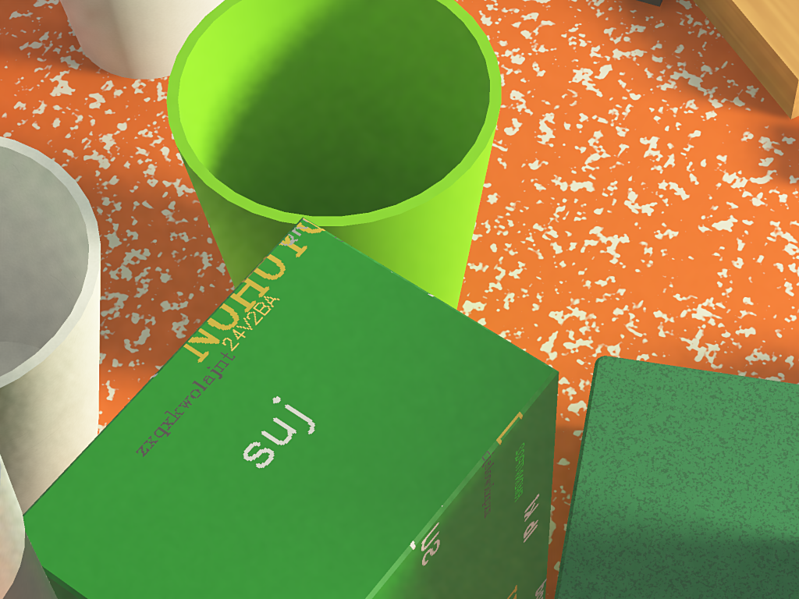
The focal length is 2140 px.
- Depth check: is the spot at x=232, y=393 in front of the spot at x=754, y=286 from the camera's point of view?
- Yes.
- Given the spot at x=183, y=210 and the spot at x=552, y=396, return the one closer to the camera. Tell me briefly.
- That's the spot at x=552, y=396.
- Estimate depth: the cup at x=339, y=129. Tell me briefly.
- Looks like 0.62 metres.
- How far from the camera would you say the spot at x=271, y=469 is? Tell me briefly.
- 0.43 metres, roughly.
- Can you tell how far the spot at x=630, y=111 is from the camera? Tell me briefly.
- I'd estimate 0.68 metres.
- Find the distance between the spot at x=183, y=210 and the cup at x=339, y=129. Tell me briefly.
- I'd say 0.07 metres.
